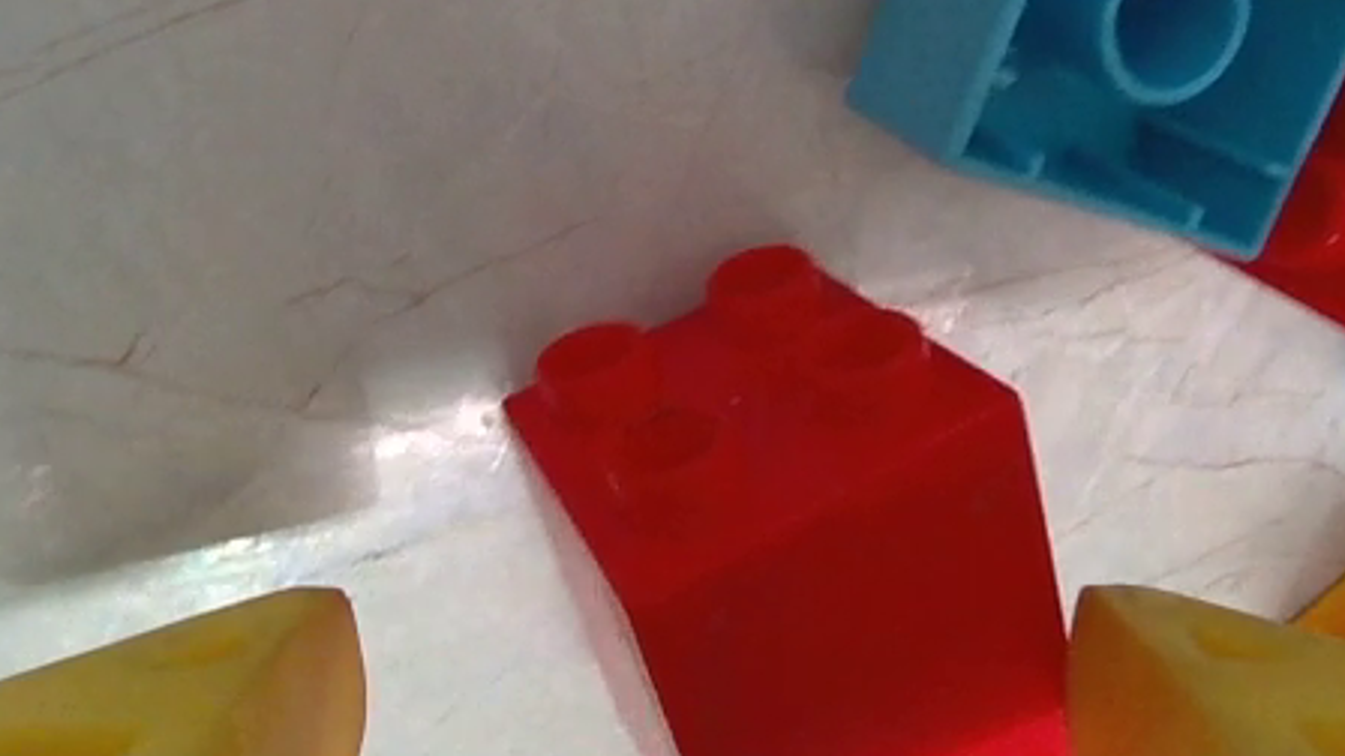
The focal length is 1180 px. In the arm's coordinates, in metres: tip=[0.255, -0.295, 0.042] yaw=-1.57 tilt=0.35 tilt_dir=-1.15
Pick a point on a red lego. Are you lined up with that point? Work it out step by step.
Red lego: pixel (794, 487)
Where the gripper would land: (710, 650)
Error right in the image ≈ 0.004 m
Error up in the image ≈ 0.018 m
Image right, in the arm's axes = (cos(yaw), sin(yaw)) = (cos(-1.57), sin(-1.57)) = (0.001, -1.000)
Image up, in the arm's axes = (-sin(yaw), cos(yaw)) = (1.000, 0.001)
Move = error right × image right + error up × image up = 0.004 × (0.001, -1.000) + 0.018 × (1.000, 0.001) = (0.018, -0.004) m
New position = tip + move = (0.255, -0.295) + (0.018, -0.004) = (0.273, -0.299) m
Length of the move = √(0.018² + (-0.004)²) = 0.018 m
Lined up (within 0.02 m)? 0.018 < 0.02, so yes
